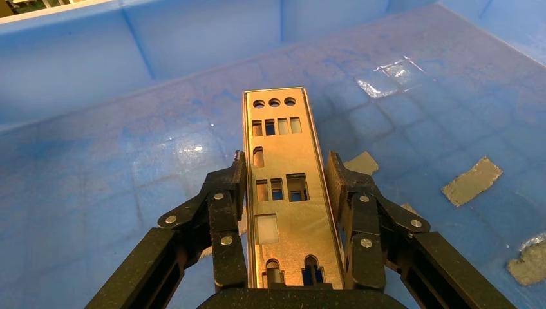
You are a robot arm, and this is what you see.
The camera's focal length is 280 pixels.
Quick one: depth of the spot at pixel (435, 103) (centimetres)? about 22.4 centimeters
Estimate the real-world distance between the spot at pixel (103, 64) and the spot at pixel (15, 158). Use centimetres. about 9.2 centimeters
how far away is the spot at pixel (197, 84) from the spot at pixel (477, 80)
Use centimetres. about 24.0 centimeters
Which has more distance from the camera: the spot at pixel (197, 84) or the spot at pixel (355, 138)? the spot at pixel (197, 84)
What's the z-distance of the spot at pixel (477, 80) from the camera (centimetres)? about 23.9 centimeters
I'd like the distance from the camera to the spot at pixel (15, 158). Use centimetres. about 20.1 centimeters
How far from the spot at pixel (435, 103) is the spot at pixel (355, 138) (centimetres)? about 7.9 centimeters
